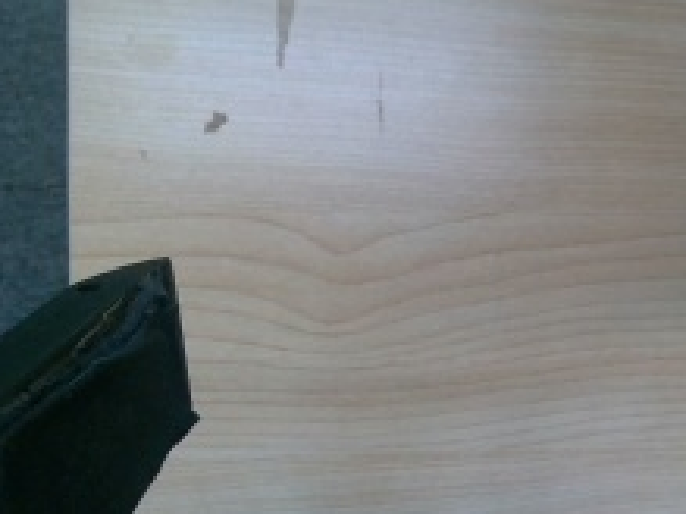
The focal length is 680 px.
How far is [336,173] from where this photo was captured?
0.800 ft

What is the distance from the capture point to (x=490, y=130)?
0.241 meters

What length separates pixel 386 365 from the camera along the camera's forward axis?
24.5 centimetres

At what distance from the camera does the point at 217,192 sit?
24.6 cm

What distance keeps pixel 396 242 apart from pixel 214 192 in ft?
0.215

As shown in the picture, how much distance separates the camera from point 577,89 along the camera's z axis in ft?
0.784

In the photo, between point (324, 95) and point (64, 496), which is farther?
point (324, 95)

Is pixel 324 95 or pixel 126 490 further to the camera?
pixel 324 95

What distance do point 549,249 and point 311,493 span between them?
0.406 feet

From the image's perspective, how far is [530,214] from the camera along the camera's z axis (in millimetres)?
241

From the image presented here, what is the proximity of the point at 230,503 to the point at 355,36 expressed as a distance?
17.1 cm

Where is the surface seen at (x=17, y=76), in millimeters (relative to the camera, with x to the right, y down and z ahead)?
(-392, -220, 903)

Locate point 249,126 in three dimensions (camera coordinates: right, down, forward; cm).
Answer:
(-3.1, -4.5, 24.5)

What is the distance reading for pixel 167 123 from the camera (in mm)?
246

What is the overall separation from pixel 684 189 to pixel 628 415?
0.087 m

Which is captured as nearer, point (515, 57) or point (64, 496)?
point (64, 496)

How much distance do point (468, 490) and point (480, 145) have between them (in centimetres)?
12.6

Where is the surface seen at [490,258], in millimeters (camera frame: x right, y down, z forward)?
(54, 1, 242)

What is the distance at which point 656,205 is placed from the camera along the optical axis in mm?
238

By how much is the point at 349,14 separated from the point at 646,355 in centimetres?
16.5

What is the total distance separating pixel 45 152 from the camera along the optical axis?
0.903 metres
